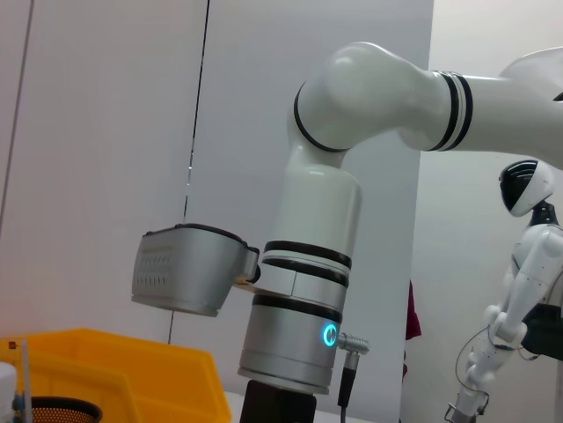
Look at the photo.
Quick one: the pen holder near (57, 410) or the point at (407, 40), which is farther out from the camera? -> point at (407, 40)
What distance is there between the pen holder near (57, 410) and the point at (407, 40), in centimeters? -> 75.9
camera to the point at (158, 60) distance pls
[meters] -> 0.852
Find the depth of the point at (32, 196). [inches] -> 24.1
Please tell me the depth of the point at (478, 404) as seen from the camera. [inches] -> 73.8
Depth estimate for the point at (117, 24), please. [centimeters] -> 74.3
